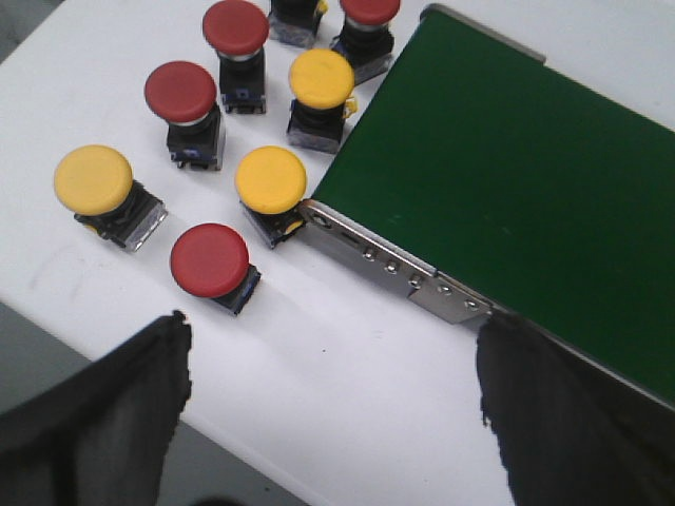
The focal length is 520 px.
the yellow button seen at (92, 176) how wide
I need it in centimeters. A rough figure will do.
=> 4 centimeters.
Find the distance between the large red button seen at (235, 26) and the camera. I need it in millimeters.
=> 300 millimeters.
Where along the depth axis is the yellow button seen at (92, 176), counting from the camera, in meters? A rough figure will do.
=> 0.26 meters.
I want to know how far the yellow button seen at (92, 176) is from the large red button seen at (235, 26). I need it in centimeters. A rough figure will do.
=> 12 centimeters.
